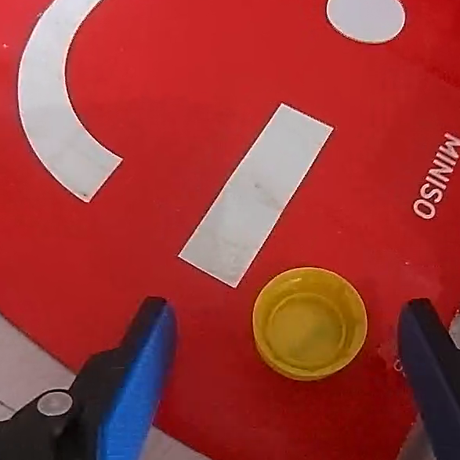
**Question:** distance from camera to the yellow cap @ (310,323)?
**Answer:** ~13.6 centimetres

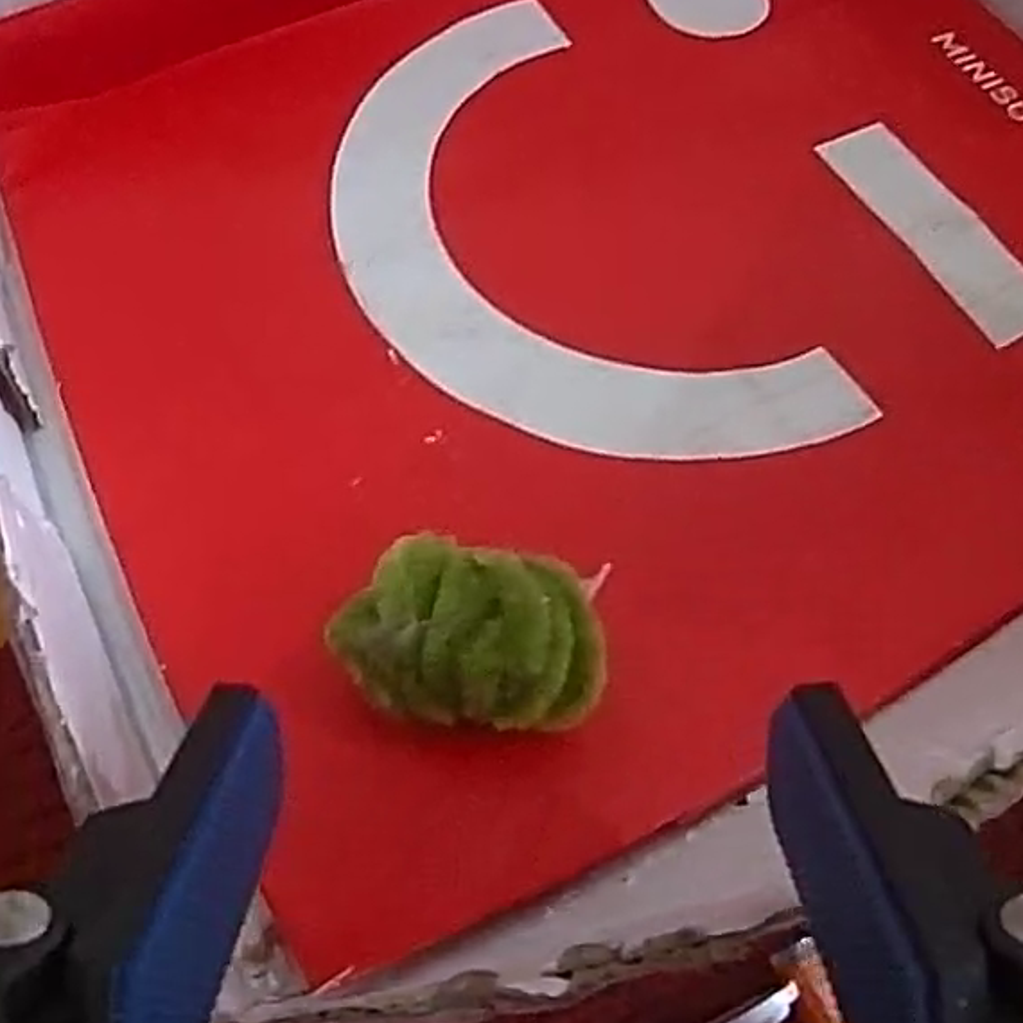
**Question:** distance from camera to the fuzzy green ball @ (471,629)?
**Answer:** ~14.2 centimetres

